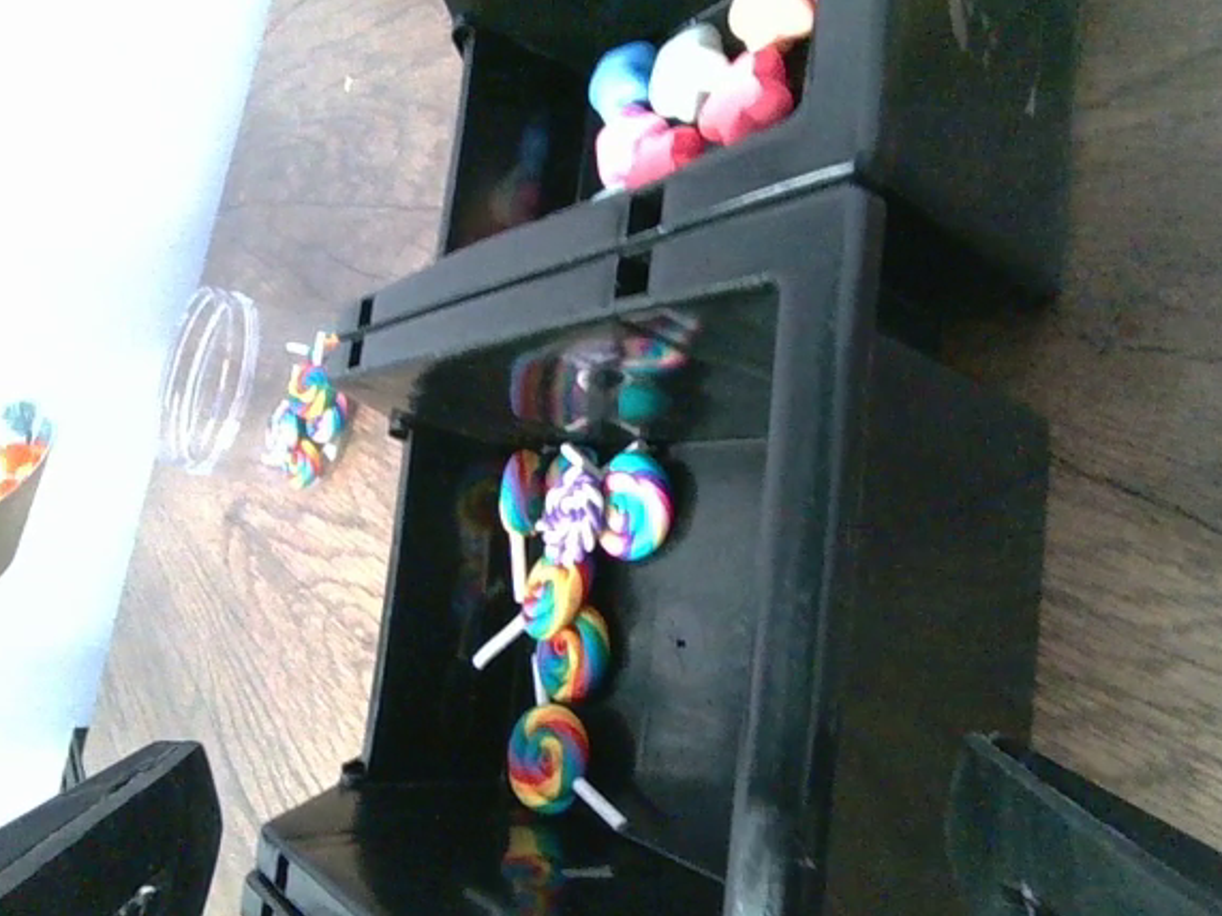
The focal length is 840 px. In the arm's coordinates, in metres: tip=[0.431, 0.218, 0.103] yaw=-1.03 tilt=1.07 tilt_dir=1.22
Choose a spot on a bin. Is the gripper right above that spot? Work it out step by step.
Bin: pixel (831, 617)
Spot straight below the gripper: (945, 779)
Gap right in the picture ~ 0.027 m (as if seen from straight overhead; perspective puts the point's pixel left of the landing spot)
Gap up in the picture ~ 0.018 m
Picture right, in the arm's axes = (cos(yaw), sin(yaw)) = (cos(-1.03), sin(-1.03)) = (0.515, -0.857)
Picture up, in the arm's axes = (-sin(yaw), cos(yaw)) = (0.857, 0.515)
Move = gap right * picture right + gap up * picture up = 0.027 * (0.515, -0.857) + 0.018 * (0.857, 0.515) = (0.029, -0.014) m
New position = tip + move = (0.431, 0.218) + (0.029, -0.014) = (0.460, 0.204) m
Distance to move = sqrt(0.029**2 + (-0.014)**2) = 0.032 m
Lined up (within 0.02 m)? 0.032 >= 0.02, so no
